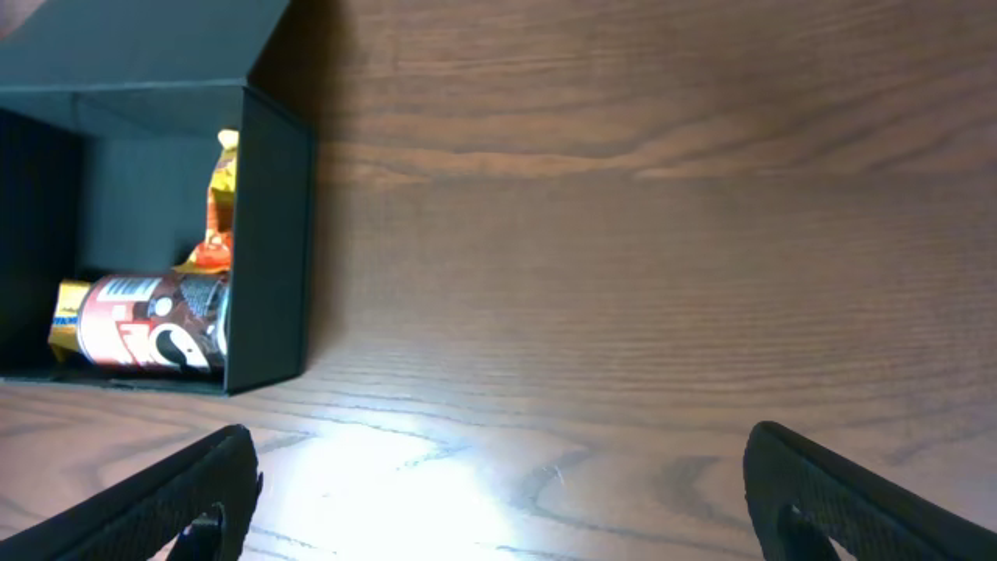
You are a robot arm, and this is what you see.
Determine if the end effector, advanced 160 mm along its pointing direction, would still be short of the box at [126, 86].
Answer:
yes
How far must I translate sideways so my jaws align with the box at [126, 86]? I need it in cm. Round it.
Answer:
left 22 cm
